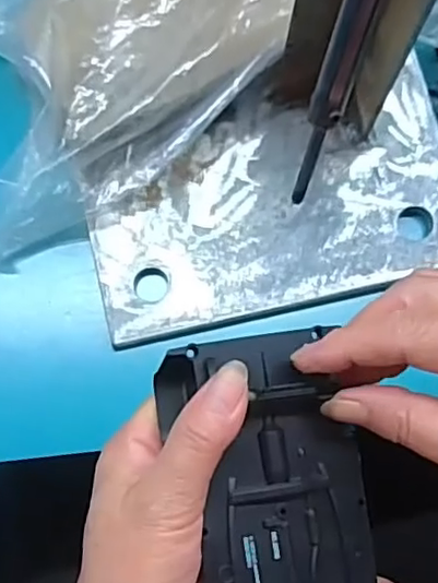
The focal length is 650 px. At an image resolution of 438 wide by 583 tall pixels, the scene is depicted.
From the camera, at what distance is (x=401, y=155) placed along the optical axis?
376 millimetres

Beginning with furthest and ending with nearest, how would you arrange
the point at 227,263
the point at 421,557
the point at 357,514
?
the point at 421,557 > the point at 227,263 > the point at 357,514

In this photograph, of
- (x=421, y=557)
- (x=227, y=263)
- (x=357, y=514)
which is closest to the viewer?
(x=357, y=514)

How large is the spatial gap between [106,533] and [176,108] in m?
0.220

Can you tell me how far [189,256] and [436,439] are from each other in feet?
0.567

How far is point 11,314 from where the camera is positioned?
351 millimetres

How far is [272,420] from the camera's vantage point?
25.5cm

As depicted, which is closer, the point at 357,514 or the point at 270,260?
the point at 357,514

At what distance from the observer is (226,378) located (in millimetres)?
233

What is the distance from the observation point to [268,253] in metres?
0.358

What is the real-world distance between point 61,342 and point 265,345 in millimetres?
136

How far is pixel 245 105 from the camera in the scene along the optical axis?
37.9 centimetres

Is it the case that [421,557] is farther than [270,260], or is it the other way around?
[421,557]

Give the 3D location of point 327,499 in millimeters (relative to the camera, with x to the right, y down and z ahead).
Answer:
(42, 82, 253)

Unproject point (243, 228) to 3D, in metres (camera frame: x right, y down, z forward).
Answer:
(0.011, -0.032, 0.361)

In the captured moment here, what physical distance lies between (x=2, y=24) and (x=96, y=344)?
0.572 ft

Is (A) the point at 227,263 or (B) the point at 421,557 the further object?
(B) the point at 421,557

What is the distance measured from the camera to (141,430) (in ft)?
0.836

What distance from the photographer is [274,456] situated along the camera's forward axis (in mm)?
251

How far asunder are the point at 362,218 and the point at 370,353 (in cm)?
15.0

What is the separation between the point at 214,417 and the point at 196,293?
5.08 inches

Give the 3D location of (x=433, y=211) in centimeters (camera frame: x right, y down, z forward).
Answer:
(11.1, -4.0, 36.6)

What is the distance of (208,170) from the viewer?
0.371 m
